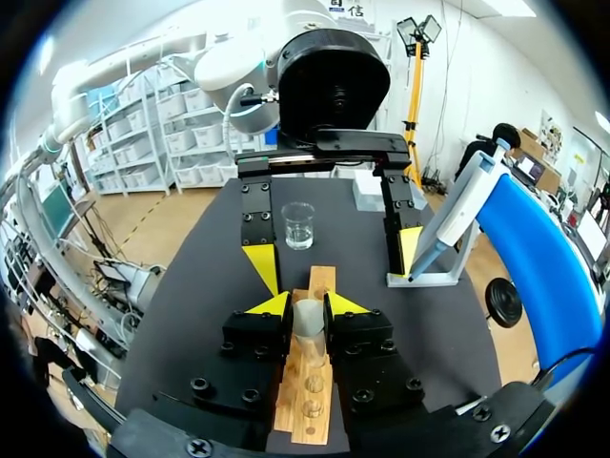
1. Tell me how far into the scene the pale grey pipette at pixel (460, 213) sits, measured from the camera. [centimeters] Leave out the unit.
17.9
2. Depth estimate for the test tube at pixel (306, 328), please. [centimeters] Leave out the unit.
8.5
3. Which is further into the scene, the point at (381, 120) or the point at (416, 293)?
point at (381, 120)
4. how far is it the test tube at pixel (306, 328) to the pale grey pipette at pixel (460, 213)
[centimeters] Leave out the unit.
20.5
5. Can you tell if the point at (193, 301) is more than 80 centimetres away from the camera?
No.
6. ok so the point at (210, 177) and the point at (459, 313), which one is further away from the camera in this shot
point at (210, 177)
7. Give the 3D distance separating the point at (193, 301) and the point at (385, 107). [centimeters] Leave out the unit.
186.6
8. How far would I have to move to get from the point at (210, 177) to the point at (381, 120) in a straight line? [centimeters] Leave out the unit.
194.3
